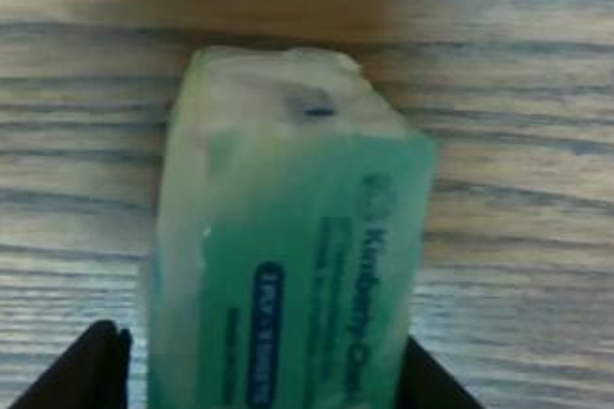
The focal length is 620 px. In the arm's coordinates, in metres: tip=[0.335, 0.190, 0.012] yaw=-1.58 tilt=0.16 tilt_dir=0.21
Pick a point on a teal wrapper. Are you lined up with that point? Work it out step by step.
Teal wrapper: at (299, 162)
Where the gripper would land: (269, 293)
Error right in the picture ≈ 0.004 m
Error up in the picture ≈ 0.040 m
Picture right, in the arm's axes = (cos(yaw), sin(yaw)) = (cos(-1.58), sin(-1.58)) = (-0.009, -1.000)
Picture up, in the arm's axes = (-sin(yaw), cos(yaw)) = (1.000, -0.009)
Move = error right * picture right + error up * picture up = 0.004 * (-0.009, -1.000) + 0.040 * (1.000, -0.009) = (0.040, -0.004) m
Goal = tip + move = (0.335, 0.190) + (0.040, -0.004) = (0.375, 0.186) m
Distance to move = sqrt(0.040^2 + (-0.004)^2) = 0.040 m
Lined up (within 0.02 m)? 0.040 >= 0.02, so no
